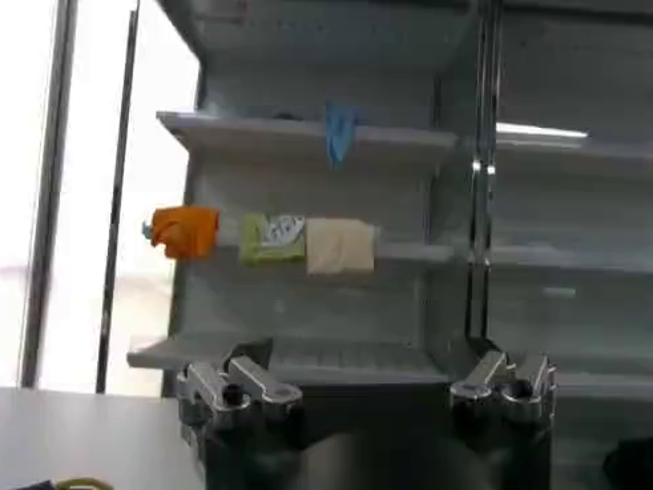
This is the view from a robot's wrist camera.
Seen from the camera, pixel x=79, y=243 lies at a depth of one hundred ninety-one centimetres.
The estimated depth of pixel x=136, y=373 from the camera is one hundred eighty-four centimetres.
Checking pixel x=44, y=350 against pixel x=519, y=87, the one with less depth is pixel x=519, y=87.
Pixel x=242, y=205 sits one hundred sixty-seven centimetres from the camera.
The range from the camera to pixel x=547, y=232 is one hundred fifty-seven centimetres.
